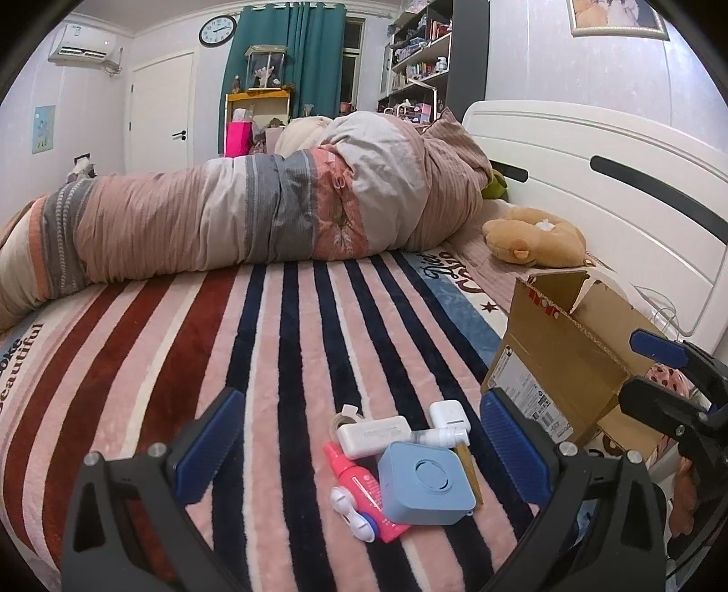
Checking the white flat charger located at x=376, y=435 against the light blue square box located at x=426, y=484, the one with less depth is the light blue square box.
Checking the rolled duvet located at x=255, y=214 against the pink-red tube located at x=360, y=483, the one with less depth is the pink-red tube.
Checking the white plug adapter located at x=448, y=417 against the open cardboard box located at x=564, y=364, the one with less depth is the open cardboard box.
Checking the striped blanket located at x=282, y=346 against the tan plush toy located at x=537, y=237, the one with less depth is the striped blanket.
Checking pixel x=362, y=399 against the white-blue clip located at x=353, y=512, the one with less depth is the white-blue clip located at x=353, y=512.
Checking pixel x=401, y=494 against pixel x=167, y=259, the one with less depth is pixel x=401, y=494.
